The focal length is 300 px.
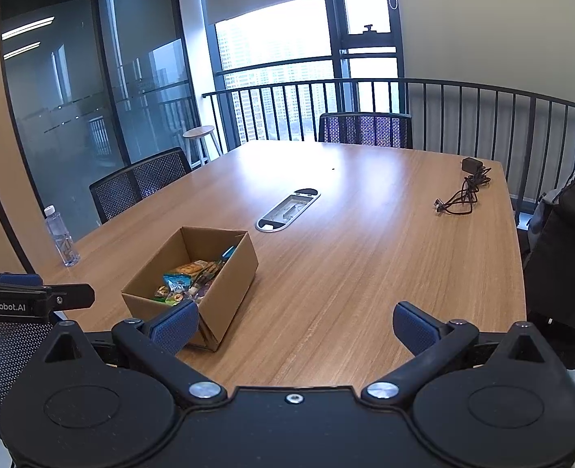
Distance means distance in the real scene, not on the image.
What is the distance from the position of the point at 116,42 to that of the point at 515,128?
2.863 m

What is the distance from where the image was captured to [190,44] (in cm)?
226.9

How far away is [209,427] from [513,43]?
6.811 feet

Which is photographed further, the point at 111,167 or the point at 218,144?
the point at 218,144

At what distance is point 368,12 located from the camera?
5.457ft

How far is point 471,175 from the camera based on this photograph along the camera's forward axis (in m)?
0.831

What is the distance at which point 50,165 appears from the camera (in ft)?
5.245

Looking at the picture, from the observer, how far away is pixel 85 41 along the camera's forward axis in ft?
5.039

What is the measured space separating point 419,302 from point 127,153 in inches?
91.86

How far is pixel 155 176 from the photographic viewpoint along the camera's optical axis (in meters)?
1.193

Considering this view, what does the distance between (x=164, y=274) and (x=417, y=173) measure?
79.8 cm

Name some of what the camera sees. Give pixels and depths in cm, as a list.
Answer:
- snack packets (189, 285): 49.5 cm
- box (229, 287): 47.1 cm

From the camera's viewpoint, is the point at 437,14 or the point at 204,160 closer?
the point at 437,14

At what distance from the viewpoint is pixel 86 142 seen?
1814 millimetres

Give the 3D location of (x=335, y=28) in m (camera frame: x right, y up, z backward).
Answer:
(0.336, 1.473, -1.811)

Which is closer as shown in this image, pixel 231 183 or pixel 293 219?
pixel 293 219

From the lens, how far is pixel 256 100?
2327 millimetres

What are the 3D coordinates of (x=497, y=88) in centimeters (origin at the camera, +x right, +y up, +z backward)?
(119.9, 83.4, -128.4)
